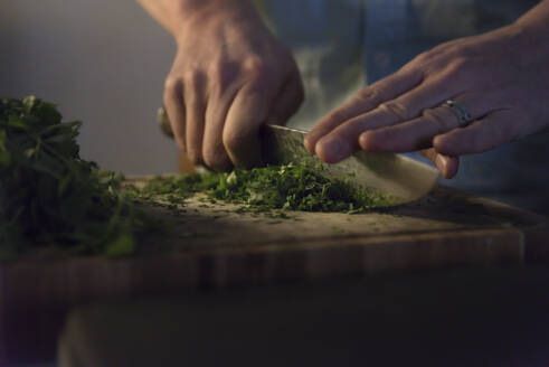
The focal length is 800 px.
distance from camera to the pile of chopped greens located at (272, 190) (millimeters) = 568
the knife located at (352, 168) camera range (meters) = 0.549
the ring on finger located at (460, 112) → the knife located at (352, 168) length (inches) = 3.2
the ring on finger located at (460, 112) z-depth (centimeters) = 53.7
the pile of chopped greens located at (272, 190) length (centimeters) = 17.4
